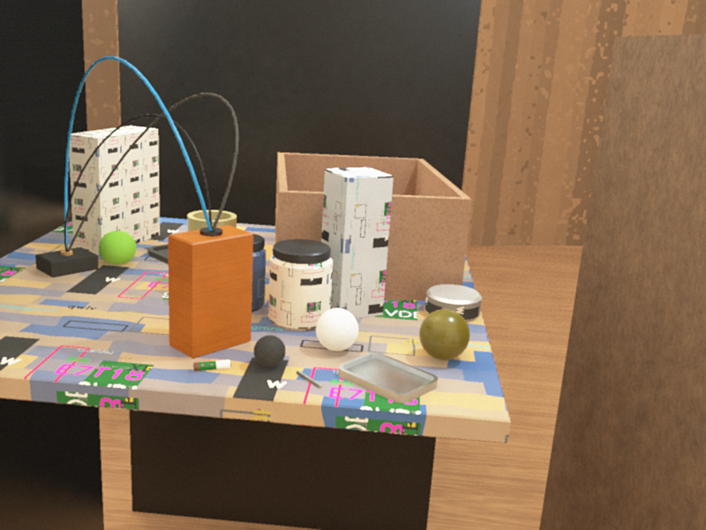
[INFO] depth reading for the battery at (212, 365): 913 mm
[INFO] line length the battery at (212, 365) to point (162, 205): 1073 mm
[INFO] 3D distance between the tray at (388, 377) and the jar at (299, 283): 196 mm
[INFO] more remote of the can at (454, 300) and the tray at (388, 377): the can
